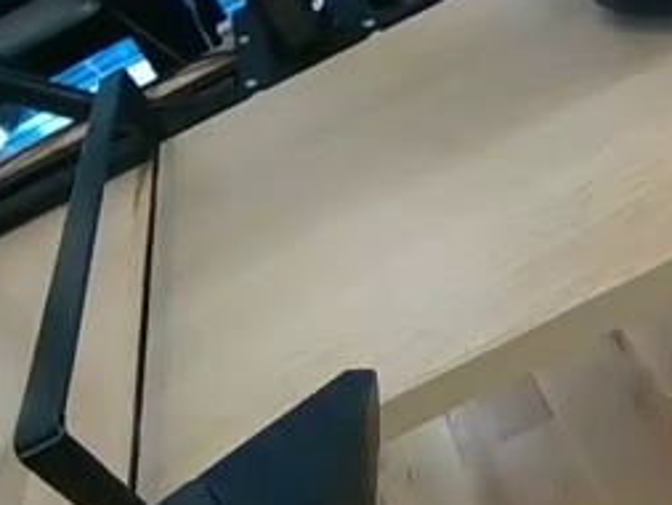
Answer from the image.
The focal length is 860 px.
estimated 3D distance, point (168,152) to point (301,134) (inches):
2.7
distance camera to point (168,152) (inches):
13.8
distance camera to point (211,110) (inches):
28.2
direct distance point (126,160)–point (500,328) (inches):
7.9
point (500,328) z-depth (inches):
7.5
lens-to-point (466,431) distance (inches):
14.5
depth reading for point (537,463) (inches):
13.4
